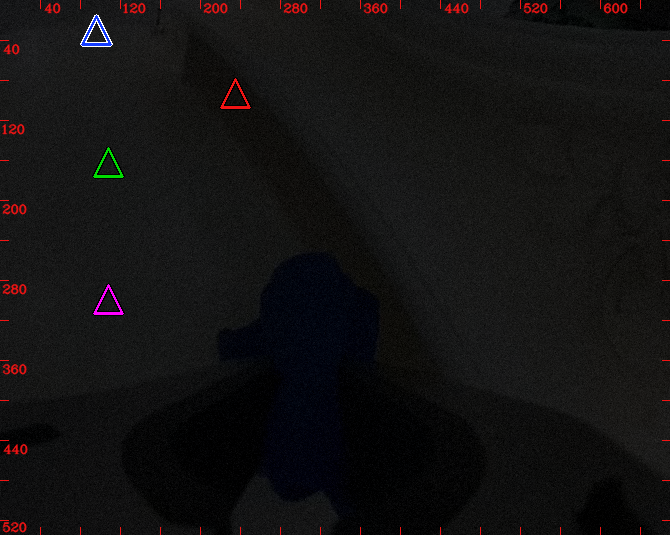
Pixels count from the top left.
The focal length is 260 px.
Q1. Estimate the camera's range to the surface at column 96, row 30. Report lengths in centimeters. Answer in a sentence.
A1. The photo places the surface at column 96, row 30 at a depth of 22.3 cm.

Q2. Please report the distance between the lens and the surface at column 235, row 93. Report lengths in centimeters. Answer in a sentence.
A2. The distance from the camera to the surface at column 235, row 93 is 27.6 cm.

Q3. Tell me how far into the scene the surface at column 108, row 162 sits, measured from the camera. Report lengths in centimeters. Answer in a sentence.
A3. In this image, the depth of the surface at column 108, row 162 is roughly 14.8 cm.

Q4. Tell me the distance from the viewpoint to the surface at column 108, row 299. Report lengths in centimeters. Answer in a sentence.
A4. The range from the camera to the surface at column 108, row 299 is 11.4 cm.

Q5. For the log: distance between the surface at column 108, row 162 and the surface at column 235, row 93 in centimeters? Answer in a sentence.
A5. In the real scene, the surface at column 108, row 162 and the surface at column 235, row 93 are separated by 20.2 cm, point to point.

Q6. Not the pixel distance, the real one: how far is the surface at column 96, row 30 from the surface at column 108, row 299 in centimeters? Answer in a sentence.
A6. The distance from the surface at column 96, row 30 to the surface at column 108, row 299 is 52.7 cm.

